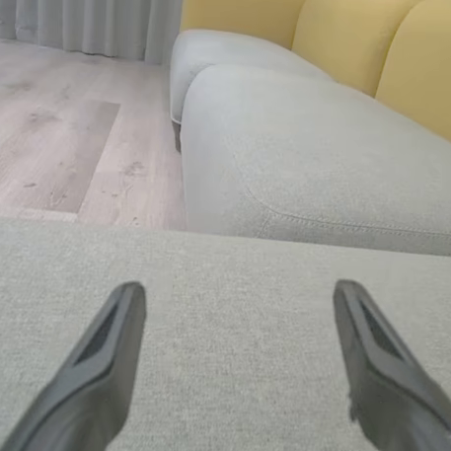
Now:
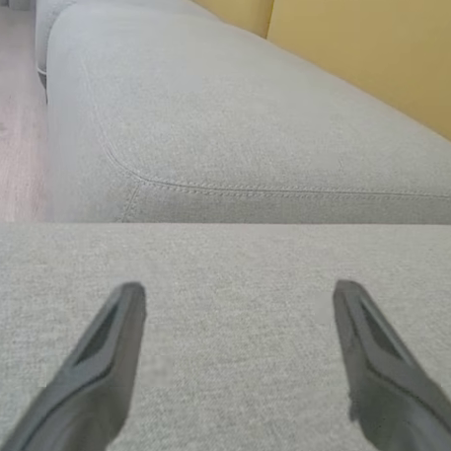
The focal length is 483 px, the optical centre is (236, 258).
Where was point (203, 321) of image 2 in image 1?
[328, 294]
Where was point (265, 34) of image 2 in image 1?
[374, 93]
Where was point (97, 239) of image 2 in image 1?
[257, 245]
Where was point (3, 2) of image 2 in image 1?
[140, 57]
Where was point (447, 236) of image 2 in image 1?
out of view
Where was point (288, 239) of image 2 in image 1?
[384, 258]
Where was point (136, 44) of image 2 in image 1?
[265, 105]
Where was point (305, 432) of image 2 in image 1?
hidden
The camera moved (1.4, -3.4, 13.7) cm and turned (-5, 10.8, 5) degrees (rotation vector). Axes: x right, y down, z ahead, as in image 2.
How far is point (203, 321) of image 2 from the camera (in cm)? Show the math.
Same point in image 1: (328, 294)
Lens distortion: small
With the camera's turn undone = (328, 294) rotated by (5, -10.8, -5) degrees = (237, 247)
Parallax in y = 247 - 321 = -74 px
Pixels from centre = 247 - 258 = -11 px
Depth = (focal length * move down - pixels from centre * move ahead) / parallax = (483 * (-3.4) - (-11) * 13.7) / (-74) = (-1642.2 - (-150.7)) / (-74) = -1491.5 / (-74) = 20.2 cm
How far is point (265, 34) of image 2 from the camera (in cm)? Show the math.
Same point in image 1: (374, 93)
Lens distortion: small
With the camera's turn undone = (374, 93) rotated by (5, -10.8, -5) degrees = (266, 43)
Parallax in y = 43 - 34 = 9 px, too small to triangulate
Depth by eye: about 149.7 cm
